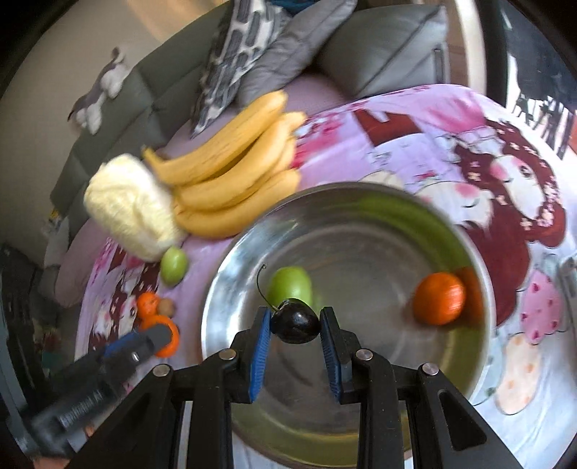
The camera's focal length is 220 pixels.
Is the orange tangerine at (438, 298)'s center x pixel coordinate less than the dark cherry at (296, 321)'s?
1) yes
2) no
2
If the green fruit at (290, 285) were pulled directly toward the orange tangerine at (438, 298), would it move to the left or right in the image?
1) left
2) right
2
